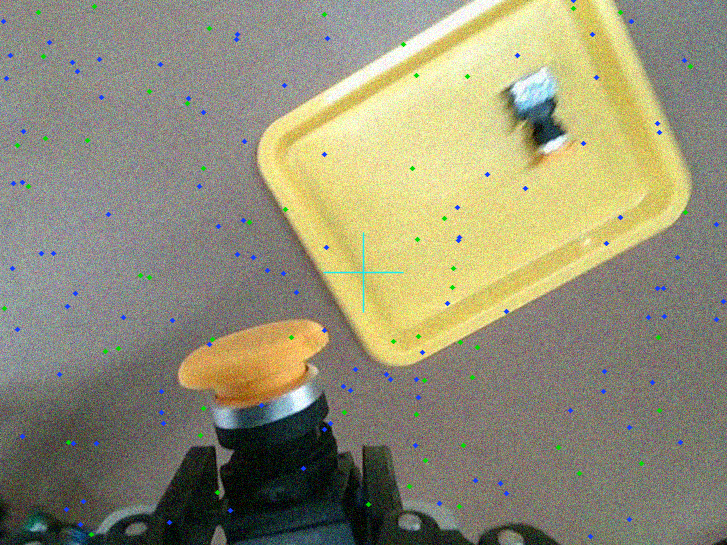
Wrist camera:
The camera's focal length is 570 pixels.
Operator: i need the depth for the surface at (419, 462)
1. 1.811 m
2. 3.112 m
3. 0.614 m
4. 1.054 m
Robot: 3.
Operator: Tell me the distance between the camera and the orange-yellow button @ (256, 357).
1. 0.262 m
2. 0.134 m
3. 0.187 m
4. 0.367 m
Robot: 2.
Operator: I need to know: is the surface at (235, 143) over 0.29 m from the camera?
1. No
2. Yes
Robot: 2.
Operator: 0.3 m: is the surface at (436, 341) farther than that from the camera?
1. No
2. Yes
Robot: 2.
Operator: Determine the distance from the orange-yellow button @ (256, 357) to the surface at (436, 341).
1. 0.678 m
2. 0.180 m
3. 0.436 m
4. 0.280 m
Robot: 3.
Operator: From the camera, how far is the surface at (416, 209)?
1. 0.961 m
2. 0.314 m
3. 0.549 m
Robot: 3.
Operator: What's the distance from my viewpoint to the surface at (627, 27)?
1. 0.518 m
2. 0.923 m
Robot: 1.
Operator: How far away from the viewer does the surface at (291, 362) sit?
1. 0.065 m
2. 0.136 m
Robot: 2.
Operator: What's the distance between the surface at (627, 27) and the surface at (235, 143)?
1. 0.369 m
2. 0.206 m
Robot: 1.
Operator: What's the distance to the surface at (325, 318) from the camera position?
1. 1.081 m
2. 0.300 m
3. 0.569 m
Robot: 3.
